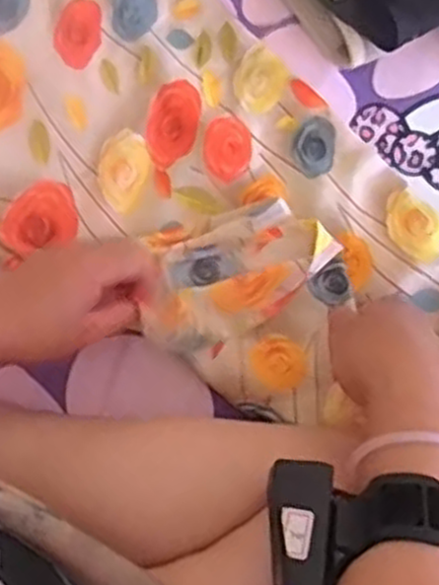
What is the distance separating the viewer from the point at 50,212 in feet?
1.862

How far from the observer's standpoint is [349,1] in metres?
0.585

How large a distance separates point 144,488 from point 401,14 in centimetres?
38.4

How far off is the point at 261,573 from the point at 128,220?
272 millimetres

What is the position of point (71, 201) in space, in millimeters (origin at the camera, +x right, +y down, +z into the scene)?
(-115, -71, 573)

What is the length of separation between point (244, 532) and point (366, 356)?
120 mm

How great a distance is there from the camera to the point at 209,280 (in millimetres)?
563

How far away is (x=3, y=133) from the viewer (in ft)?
1.850

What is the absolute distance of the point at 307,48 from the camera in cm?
60.6

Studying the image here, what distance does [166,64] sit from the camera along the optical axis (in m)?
0.588

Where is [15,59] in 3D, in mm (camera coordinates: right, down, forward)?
(-162, -185, 576)

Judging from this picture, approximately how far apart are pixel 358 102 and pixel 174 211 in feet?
0.549

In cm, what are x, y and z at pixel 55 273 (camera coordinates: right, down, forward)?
(-10.7, -1.2, 48.2)

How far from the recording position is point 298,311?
0.560 metres

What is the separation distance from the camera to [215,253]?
1.832ft

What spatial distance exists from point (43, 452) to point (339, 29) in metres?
0.385

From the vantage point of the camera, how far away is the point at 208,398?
1.864 feet
